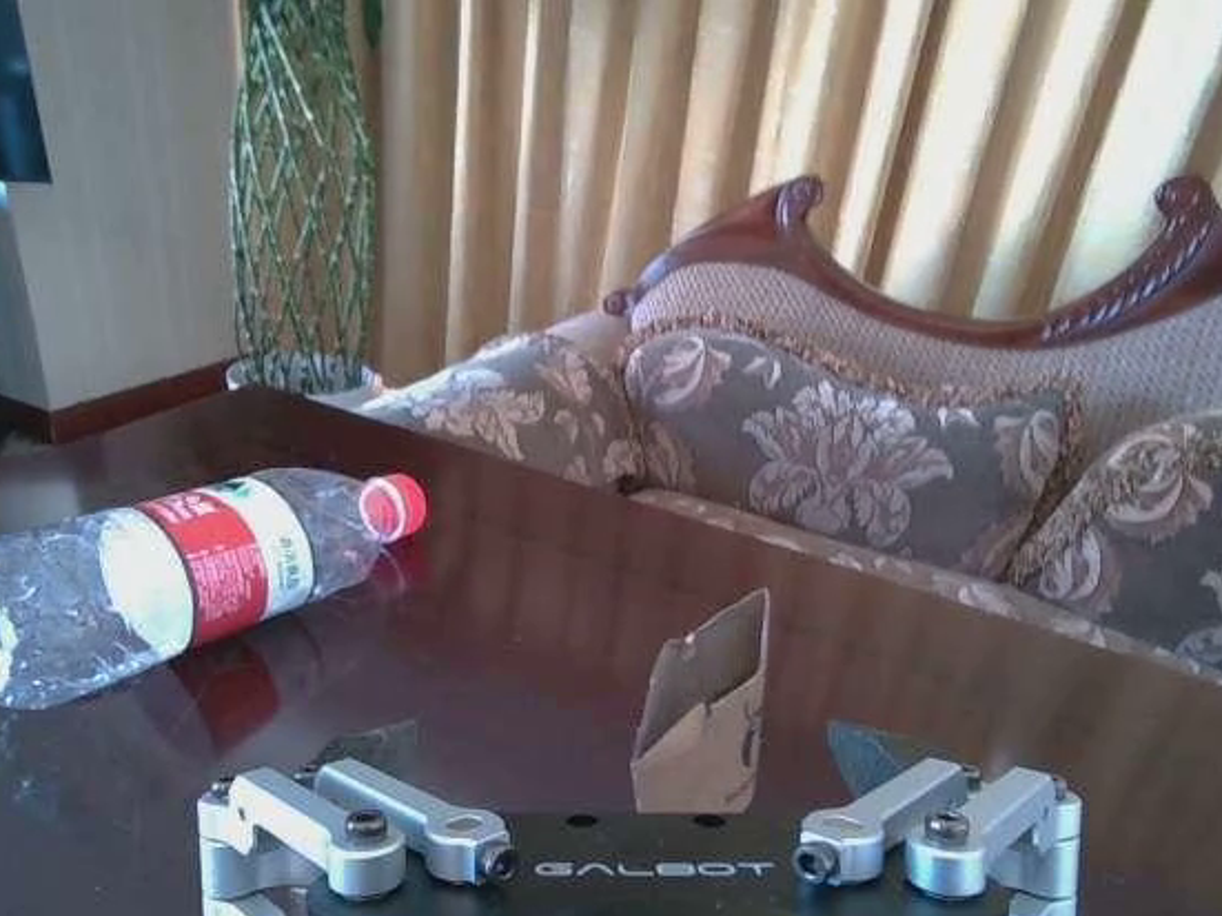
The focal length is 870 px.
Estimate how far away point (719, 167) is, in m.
2.064
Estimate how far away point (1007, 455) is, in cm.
127.0
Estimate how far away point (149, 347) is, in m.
2.525
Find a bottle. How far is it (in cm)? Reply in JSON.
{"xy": [56, 611], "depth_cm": 30.0}
